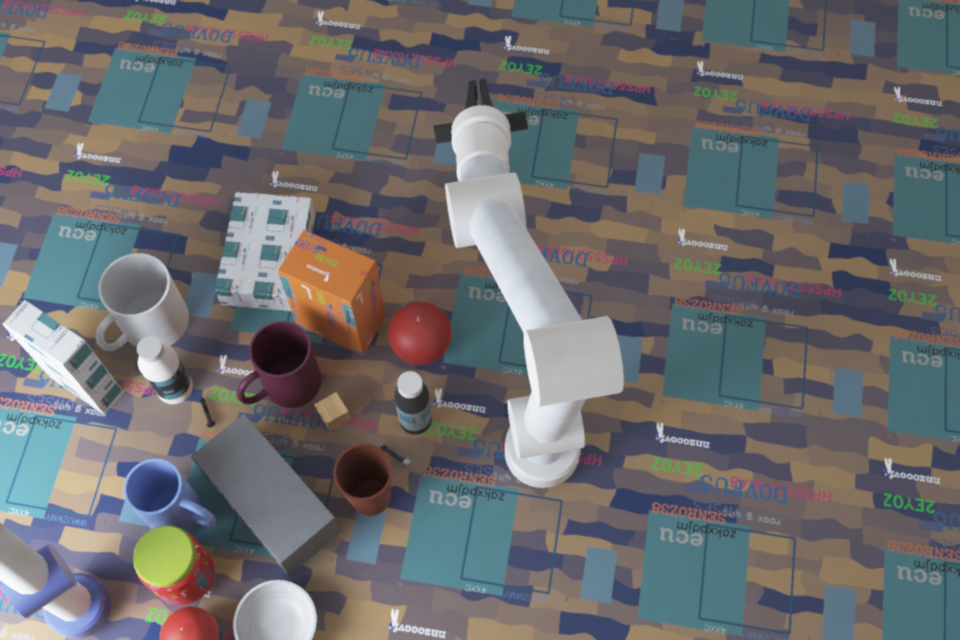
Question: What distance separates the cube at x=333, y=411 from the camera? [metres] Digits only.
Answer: 1.52

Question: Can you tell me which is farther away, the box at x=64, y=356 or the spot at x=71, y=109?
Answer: spot at x=71, y=109

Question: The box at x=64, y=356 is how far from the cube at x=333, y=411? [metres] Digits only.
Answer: 0.33

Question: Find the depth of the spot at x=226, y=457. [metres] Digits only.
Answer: 1.45

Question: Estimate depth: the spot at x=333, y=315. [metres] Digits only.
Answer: 1.50

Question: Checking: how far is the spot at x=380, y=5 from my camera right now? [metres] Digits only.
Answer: 1.83

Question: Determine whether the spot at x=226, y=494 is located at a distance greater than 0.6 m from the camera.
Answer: yes

